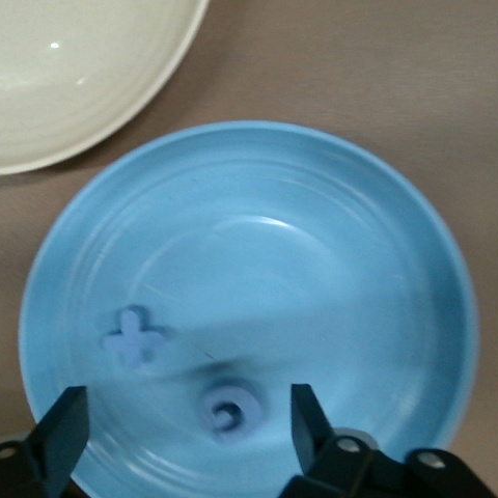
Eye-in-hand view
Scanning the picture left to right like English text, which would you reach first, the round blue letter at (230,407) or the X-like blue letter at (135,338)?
The X-like blue letter.
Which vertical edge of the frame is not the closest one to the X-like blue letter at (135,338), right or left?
Right.
